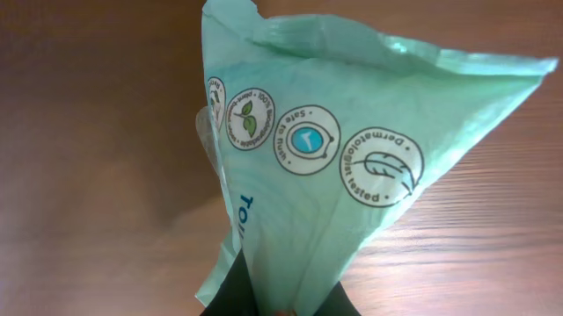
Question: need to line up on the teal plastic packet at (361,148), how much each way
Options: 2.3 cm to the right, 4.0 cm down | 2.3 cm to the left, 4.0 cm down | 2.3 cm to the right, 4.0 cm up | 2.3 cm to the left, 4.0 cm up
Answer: 2.3 cm to the right, 4.0 cm up

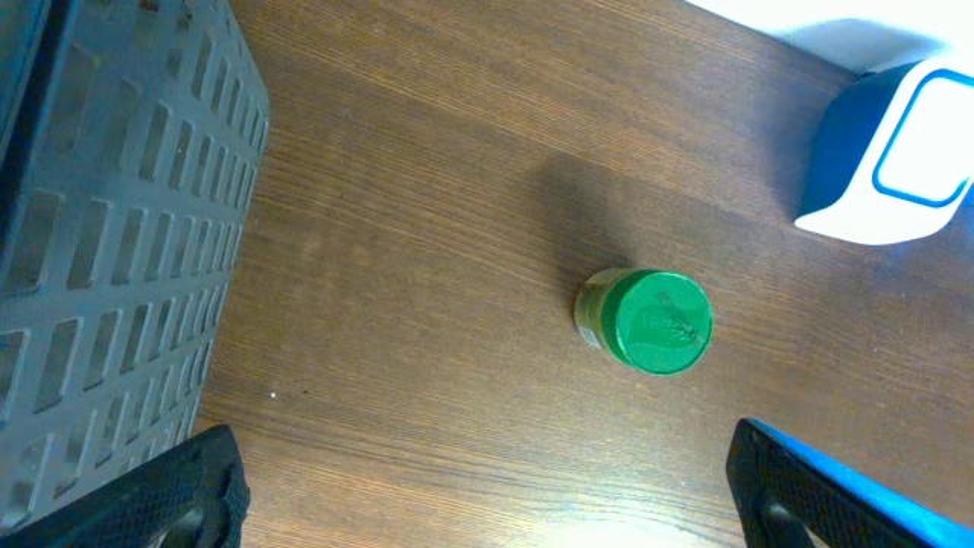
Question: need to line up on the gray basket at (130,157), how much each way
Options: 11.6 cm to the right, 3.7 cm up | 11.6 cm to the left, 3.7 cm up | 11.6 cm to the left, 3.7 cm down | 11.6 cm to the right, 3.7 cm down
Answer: 11.6 cm to the left, 3.7 cm up

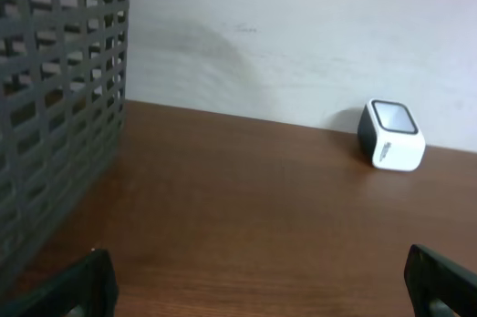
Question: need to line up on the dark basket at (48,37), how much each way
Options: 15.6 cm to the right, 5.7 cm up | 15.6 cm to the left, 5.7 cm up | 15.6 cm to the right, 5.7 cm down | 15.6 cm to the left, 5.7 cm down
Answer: 15.6 cm to the left, 5.7 cm up

